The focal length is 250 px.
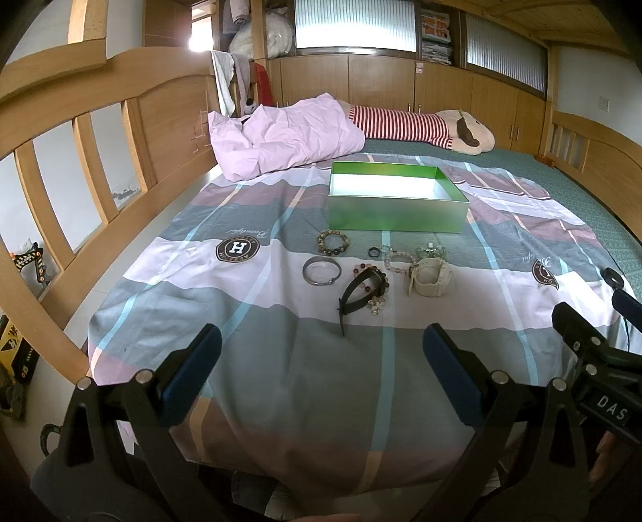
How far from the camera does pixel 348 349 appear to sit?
271 millimetres

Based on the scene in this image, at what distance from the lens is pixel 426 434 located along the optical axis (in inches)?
7.10

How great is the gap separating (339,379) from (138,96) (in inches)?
26.06

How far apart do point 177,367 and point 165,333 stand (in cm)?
27.7

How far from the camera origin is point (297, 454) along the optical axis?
174 millimetres

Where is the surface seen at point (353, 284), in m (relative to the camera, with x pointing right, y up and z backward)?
(0.046, -0.041, -0.346)

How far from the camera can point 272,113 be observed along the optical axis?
2.449 feet

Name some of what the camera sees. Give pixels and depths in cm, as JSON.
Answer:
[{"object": "striped sheet", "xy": [281, 361], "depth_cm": 25.8}]

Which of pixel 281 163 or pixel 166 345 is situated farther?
pixel 281 163

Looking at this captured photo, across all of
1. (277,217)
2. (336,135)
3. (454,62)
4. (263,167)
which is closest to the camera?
(277,217)

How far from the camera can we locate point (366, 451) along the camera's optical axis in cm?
17.4

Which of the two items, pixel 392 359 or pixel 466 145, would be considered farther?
pixel 466 145

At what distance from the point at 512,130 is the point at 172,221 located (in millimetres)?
1920

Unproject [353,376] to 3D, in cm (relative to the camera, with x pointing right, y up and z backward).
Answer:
(3.5, -13.1, -24.3)

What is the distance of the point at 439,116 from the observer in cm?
104.8

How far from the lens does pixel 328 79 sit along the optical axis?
3.735ft

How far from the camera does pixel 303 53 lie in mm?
1096

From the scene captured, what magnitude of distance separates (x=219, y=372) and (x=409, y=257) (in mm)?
334
